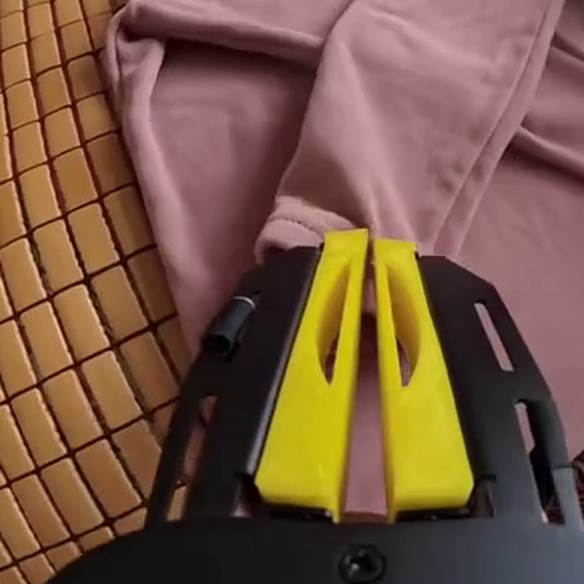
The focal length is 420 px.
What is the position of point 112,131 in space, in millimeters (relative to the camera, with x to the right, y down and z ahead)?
(-112, -92, 237)

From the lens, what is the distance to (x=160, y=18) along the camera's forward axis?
229 millimetres

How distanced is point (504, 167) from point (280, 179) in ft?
0.48

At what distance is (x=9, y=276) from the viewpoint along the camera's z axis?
214 millimetres

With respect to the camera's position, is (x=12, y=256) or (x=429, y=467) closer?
(x=429, y=467)

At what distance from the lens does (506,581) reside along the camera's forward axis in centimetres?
4.4

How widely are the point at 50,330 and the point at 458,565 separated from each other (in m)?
0.22

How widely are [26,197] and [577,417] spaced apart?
0.36 metres

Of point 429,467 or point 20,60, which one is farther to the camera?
point 20,60

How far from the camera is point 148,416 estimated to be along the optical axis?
0.21 meters

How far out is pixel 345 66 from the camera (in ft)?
0.76

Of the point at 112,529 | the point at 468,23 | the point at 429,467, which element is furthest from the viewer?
the point at 468,23

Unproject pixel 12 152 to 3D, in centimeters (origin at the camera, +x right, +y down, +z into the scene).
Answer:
(-17.8, -7.8, 22.9)

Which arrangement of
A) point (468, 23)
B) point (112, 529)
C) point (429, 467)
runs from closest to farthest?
point (429, 467), point (112, 529), point (468, 23)

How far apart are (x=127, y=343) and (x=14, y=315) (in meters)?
0.07

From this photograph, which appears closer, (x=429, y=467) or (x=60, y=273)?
(x=429, y=467)

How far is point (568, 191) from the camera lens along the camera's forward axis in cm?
24.4

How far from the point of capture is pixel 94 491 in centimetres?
19.7

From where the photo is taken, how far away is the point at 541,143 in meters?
0.24

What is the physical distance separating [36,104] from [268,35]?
0.16 metres

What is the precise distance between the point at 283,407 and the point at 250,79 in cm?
22.3

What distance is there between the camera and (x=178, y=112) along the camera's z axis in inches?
9.17

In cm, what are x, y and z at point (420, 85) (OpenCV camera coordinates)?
(8.0, -13.3, 24.3)
